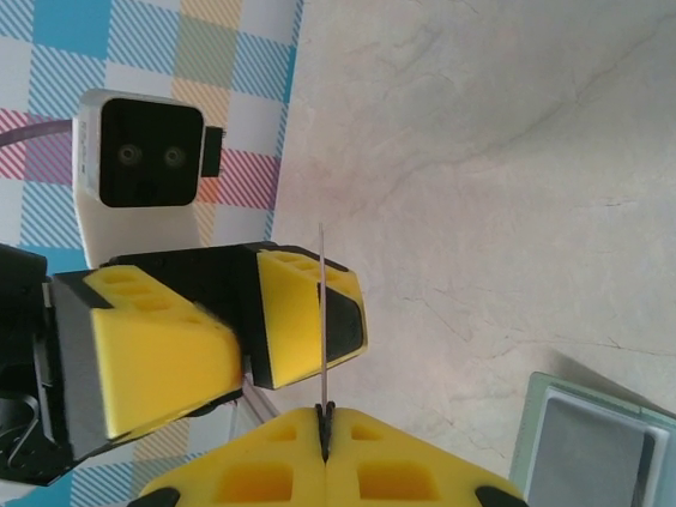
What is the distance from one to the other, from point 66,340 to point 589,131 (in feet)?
0.97

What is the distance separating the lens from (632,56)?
0.27 meters

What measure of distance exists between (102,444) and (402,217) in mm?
354

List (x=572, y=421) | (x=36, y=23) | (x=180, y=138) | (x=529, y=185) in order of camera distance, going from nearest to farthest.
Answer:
(x=180, y=138), (x=572, y=421), (x=529, y=185), (x=36, y=23)

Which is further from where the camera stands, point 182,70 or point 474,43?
point 182,70

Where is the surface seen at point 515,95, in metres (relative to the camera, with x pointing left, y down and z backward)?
(-0.126, -0.112, -0.339)

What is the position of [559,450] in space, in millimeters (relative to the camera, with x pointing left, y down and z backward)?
(-128, 114, -275)

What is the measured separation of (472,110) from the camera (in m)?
0.38

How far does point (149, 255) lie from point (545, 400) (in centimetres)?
23.9

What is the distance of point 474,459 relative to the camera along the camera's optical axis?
34.9 centimetres

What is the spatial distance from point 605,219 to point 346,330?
19.8 cm

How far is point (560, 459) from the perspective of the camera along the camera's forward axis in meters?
0.28

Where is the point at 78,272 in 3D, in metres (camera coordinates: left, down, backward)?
(0.082, 0.006, -0.145)

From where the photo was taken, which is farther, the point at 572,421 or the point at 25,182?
the point at 25,182

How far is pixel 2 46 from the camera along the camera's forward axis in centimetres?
56.6

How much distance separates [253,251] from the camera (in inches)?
7.82

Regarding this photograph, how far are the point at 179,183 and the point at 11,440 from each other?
18.4 cm

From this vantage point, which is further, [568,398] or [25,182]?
[25,182]

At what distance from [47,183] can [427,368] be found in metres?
0.55

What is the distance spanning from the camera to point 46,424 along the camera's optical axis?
16.8 centimetres

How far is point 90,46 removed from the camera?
2.012 feet

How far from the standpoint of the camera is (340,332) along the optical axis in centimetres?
16.0

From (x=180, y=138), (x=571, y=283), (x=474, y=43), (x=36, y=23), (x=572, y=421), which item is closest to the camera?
(x=180, y=138)
